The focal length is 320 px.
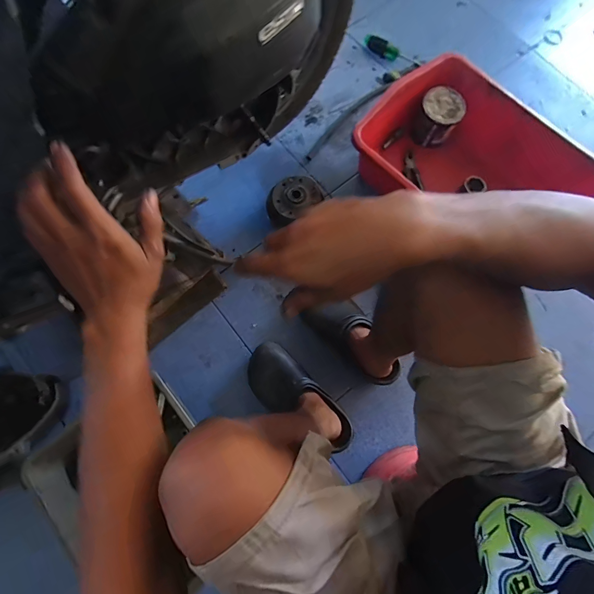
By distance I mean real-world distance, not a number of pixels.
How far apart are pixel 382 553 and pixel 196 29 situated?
1.837 ft

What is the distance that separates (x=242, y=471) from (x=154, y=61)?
401 mm

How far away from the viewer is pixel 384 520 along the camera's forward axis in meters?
0.34

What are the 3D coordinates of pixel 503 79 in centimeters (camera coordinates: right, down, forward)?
(66.7, -70.2, 103.0)

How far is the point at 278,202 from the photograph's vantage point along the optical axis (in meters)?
0.73

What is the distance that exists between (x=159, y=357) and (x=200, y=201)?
0.40m

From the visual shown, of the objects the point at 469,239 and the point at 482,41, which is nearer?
the point at 469,239

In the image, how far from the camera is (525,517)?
0.740ft

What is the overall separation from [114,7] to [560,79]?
117.9 cm

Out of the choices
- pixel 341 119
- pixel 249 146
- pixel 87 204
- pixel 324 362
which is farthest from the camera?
pixel 341 119

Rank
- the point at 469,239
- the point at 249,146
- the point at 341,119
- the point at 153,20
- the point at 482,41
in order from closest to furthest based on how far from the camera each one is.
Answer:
the point at 469,239 < the point at 153,20 < the point at 249,146 < the point at 341,119 < the point at 482,41

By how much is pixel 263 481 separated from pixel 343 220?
20.3 centimetres

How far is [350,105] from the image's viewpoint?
0.90 metres

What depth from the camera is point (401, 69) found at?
3.071 ft

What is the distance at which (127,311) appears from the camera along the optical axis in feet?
0.95

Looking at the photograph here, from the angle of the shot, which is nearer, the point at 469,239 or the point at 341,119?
the point at 469,239

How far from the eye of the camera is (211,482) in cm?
22.8

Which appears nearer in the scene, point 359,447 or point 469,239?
point 469,239

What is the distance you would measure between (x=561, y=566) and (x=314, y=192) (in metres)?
0.71

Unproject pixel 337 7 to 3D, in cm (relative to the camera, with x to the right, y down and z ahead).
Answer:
(7.9, -56.2, 61.9)

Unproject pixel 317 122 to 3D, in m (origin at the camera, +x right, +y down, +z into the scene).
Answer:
(0.056, -0.485, 0.887)

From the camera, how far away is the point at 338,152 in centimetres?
86.6

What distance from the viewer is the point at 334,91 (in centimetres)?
91.1
